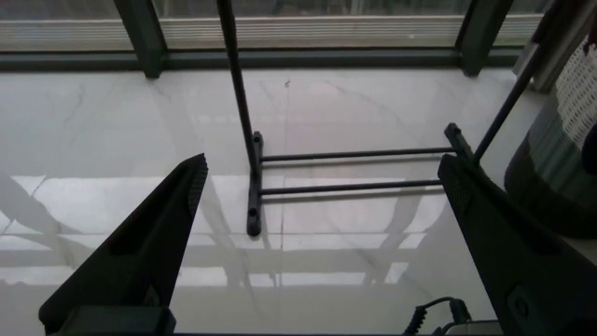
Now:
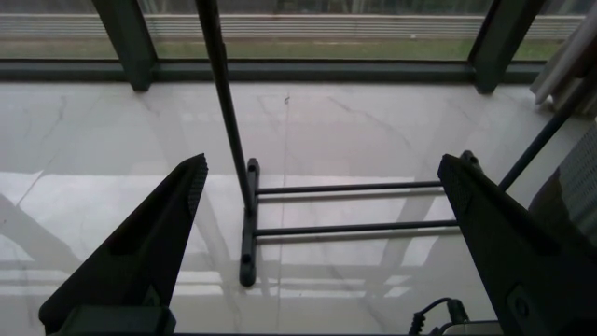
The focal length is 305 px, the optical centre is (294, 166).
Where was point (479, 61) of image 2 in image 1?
[465, 47]
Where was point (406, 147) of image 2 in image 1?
[397, 122]
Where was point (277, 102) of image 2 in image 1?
[278, 85]
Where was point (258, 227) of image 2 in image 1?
[263, 187]
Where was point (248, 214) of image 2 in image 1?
[254, 176]
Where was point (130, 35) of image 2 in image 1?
[143, 25]
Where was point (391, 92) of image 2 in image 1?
[383, 76]
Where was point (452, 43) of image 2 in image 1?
[440, 30]
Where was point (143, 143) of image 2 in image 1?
[156, 122]
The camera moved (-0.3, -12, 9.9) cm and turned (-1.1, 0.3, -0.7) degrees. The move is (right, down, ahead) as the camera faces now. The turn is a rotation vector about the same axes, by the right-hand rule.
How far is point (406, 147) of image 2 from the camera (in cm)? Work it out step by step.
In image 1: (397, 122)
Lens distortion: small
Without the rotation = (397, 122) rotated by (1.1, -0.3, 0.7) degrees = (396, 117)
Disparity in y = 117 - 147 = -30 px
Pixels from centre = 117 - 166 = -49 px
Depth = (focal length * move down - pixels from centre * move ahead) / disparity = (305 * (-12) - (-49) * 9.9) / (-30) = (-3660 - (-485.1)) / (-30) = -3174.9 / (-30) = 105.8 cm
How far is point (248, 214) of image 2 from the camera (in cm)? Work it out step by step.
In image 1: (254, 176)
Lens distortion: small
Without the rotation = (254, 176) rotated by (1.1, -0.3, 0.7) degrees = (252, 170)
Disparity in y = 170 - 214 = -44 px
Pixels from centre = 170 - 166 = 4 px
Depth = (focal length * move down - pixels from centre * move ahead) / disparity = (305 * (-12) - 4 * 9.9) / (-44) = (-3660 - 39.6) / (-44) = -3699.6 / (-44) = 84.1 cm
